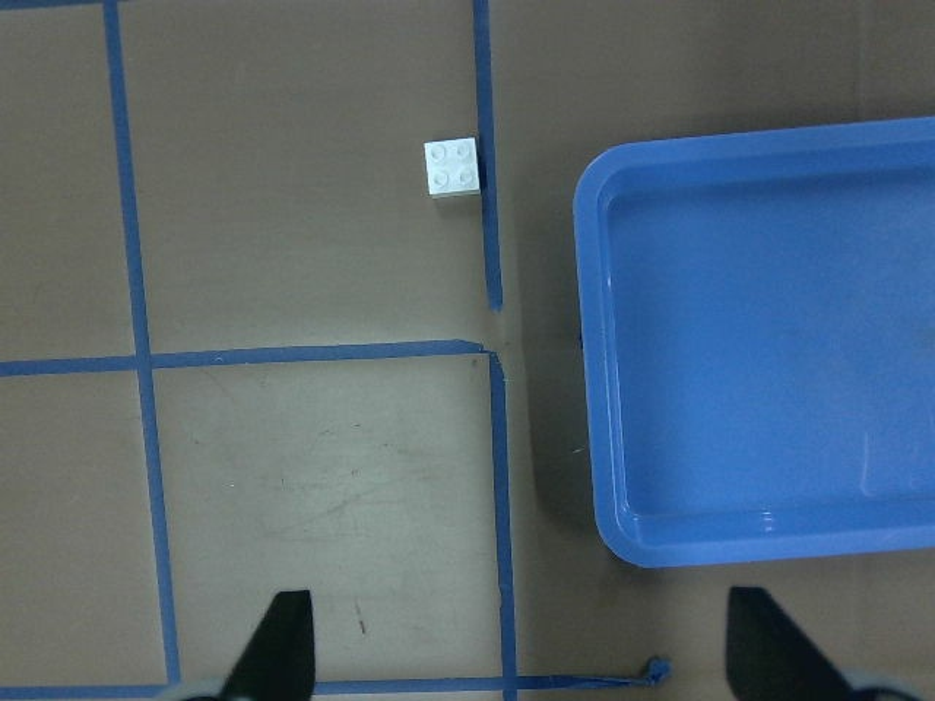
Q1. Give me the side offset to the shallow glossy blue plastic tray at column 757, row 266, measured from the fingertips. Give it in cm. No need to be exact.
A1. 17 right

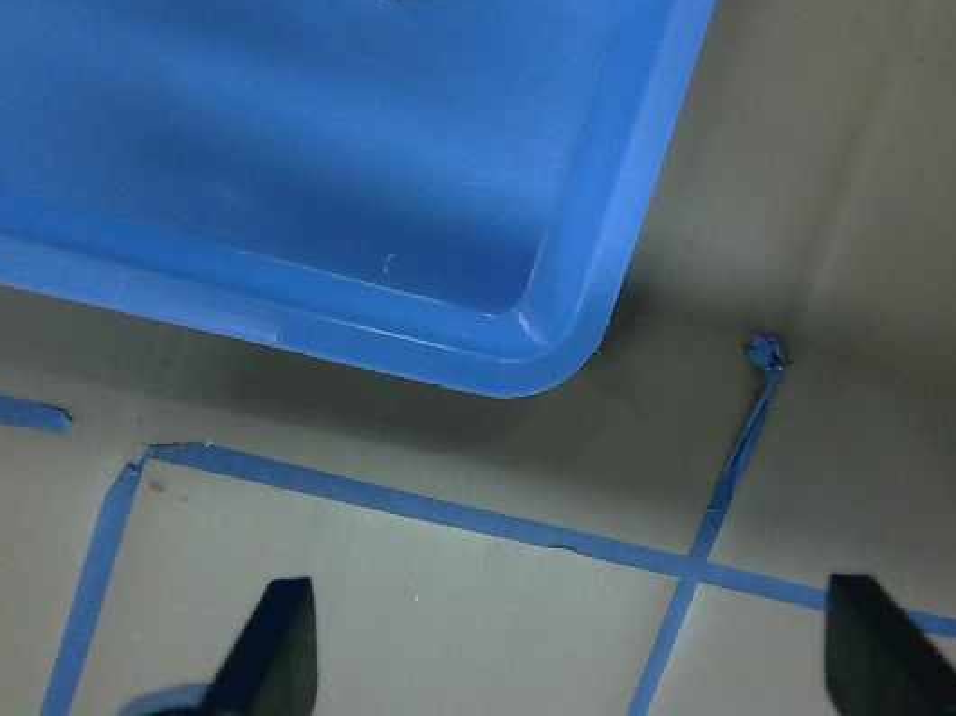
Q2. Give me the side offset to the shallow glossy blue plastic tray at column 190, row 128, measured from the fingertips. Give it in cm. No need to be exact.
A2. 12 left

